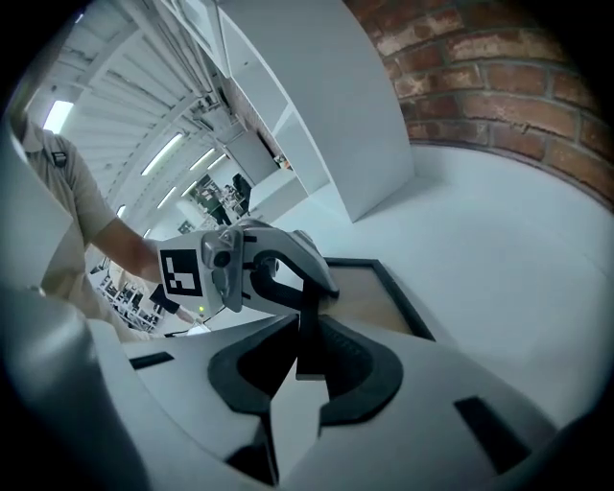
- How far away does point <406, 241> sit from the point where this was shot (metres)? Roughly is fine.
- Maybe 0.22 metres.
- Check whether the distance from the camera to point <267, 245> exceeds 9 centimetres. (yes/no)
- yes
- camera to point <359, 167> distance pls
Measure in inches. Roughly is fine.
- That's 10 inches.
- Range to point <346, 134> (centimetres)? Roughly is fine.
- About 22 centimetres.
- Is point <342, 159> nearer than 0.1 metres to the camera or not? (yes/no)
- no
